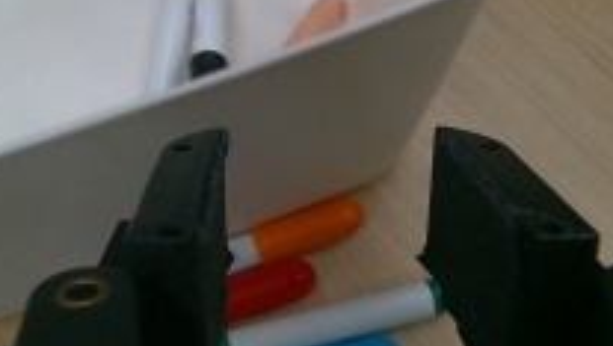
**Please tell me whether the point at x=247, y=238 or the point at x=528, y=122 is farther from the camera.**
The more distant is the point at x=528, y=122.

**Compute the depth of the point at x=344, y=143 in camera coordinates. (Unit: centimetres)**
21.0 centimetres.

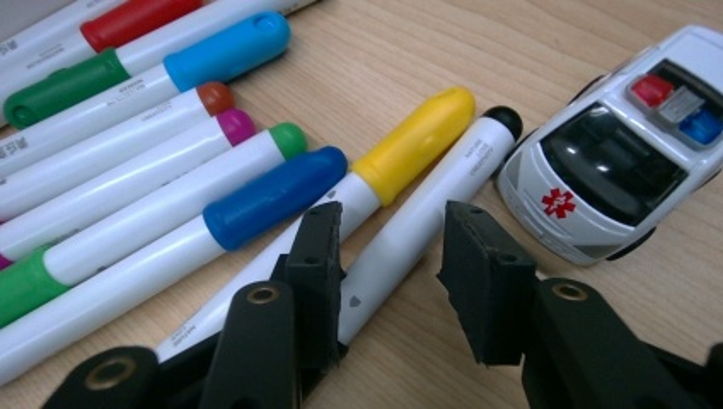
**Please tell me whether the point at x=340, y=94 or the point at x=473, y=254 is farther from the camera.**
The more distant is the point at x=340, y=94.

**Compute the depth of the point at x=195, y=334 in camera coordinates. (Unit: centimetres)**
8.6 centimetres.

